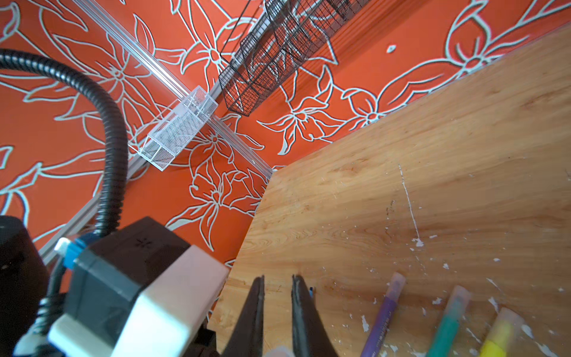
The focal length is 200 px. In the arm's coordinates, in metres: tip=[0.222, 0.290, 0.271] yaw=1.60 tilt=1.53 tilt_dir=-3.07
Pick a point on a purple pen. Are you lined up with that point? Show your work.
Purple pen: at (373, 344)
Spot straight below the gripper: (276, 287)
Offset right in the picture: about -0.073 m (as if seen from straight overhead; perspective puts the point's pixel right of the landing spot)
Offset up in the picture: about 0.065 m (as if seen from straight overhead; perspective puts the point's pixel below the landing spot)
Picture right, in the arm's axes = (cos(yaw), sin(yaw)) = (cos(1.60), sin(1.60)) = (-0.029, 1.000)
Picture up, in the arm's axes = (-sin(yaw), cos(yaw)) = (-1.000, -0.029)
Move = offset right * picture right + offset up * picture up = -0.073 * (-0.029, 1.000) + 0.065 * (-1.000, -0.029) = (-0.063, -0.075) m
Goal = tip + move = (0.222, 0.290) + (-0.063, -0.075) = (0.159, 0.215) m
Distance to move = sqrt((-0.063)^2 + (-0.075)^2) = 0.098 m
Lined up (within 0.02 m)? 0.098 >= 0.02, so no
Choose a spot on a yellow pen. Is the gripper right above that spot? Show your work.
Yellow pen: at (508, 322)
Spot straight below the gripper: (276, 287)
Offset right in the picture: about 0.067 m
Offset up in the picture: about 0.042 m (as if seen from straight overhead; perspective puts the point's pixel below the landing spot)
Picture right, in the arm's axes = (cos(yaw), sin(yaw)) = (cos(1.60), sin(1.60)) = (-0.029, 1.000)
Picture up, in the arm's axes = (-sin(yaw), cos(yaw)) = (-1.000, -0.029)
Move = offset right * picture right + offset up * picture up = 0.067 * (-0.029, 1.000) + 0.042 * (-1.000, -0.029) = (-0.044, 0.066) m
Goal = tip + move = (0.222, 0.290) + (-0.044, 0.066) = (0.178, 0.356) m
Distance to move = sqrt((-0.044)^2 + 0.066^2) = 0.079 m
Lined up (within 0.02 m)? 0.079 >= 0.02, so no
